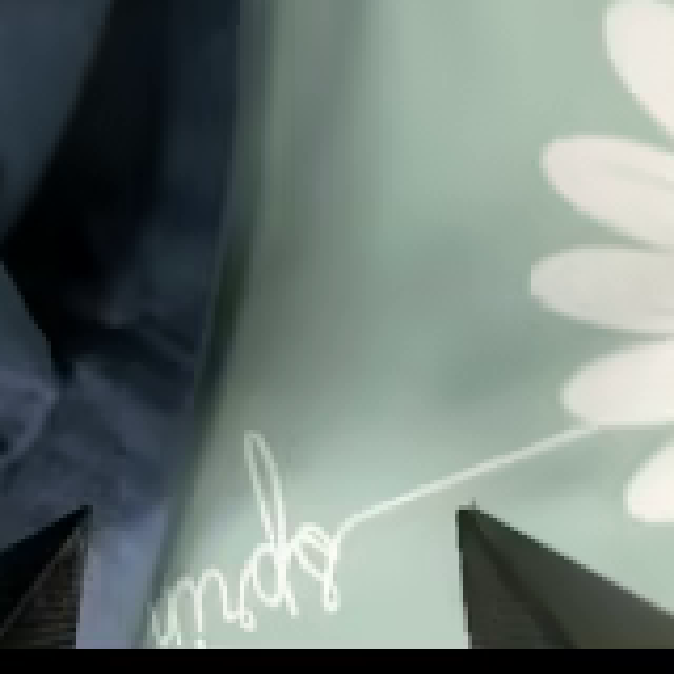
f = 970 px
(1) Depth reading at the surface at (549,204)? [centimeters] Just the number.
Solution: 17.6
(2) which of the surface at (233,229) and the surface at (638,174) does the camera see from farther away
Solution: surface at (233,229)
(3) Can you tell how far the surface at (355,141) is from the camera? [centimeters] Just the number.
Solution: 19.1
(4) Based on this photo, what's the distance between the surface at (280,579) and the surface at (549,204)? [centimeters] Just the number.
Solution: 11.8
(5) What's the camera depth reading for the surface at (638,570)? [centimeters] Just the number.
Solution: 19.2
